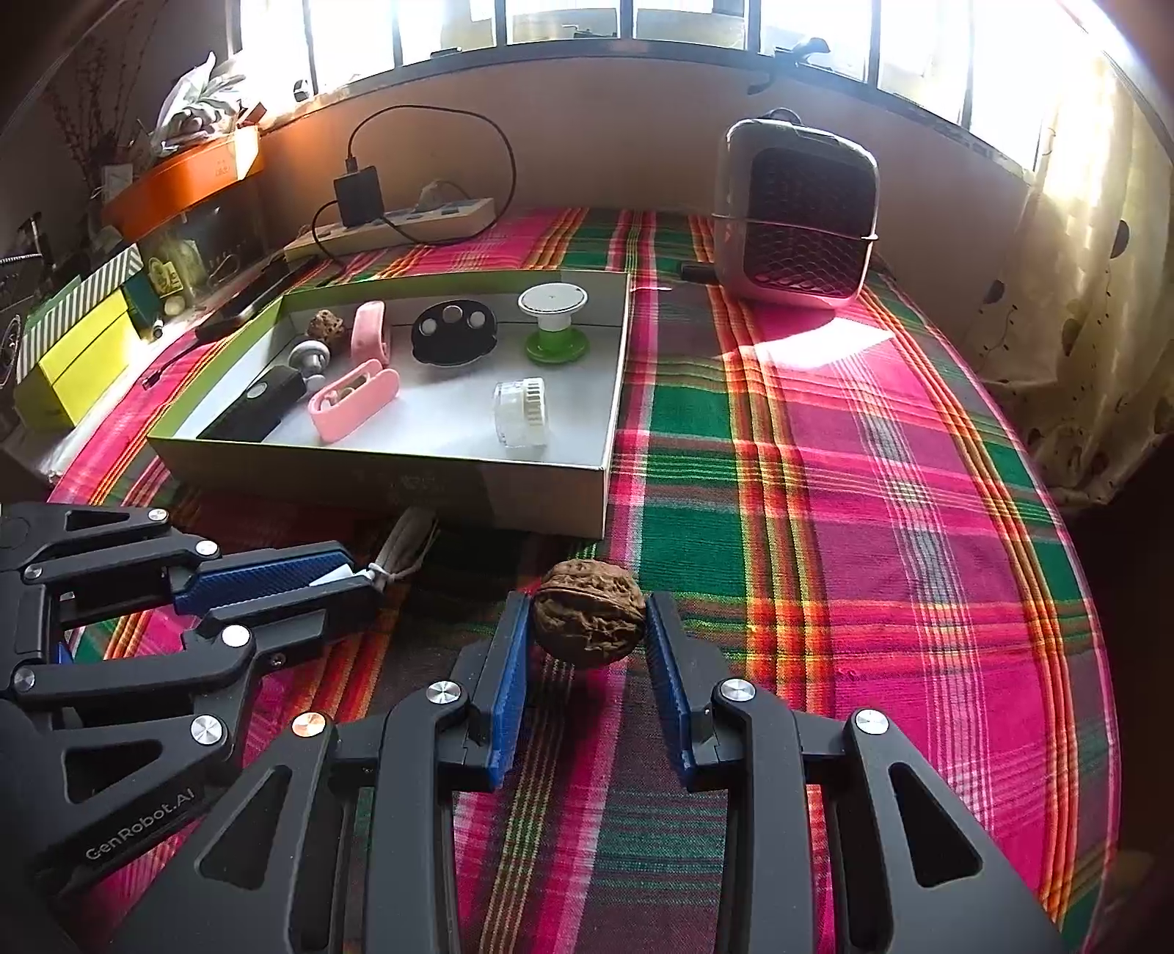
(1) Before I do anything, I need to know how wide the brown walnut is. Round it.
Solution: 3 cm
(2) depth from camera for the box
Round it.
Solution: 14 cm
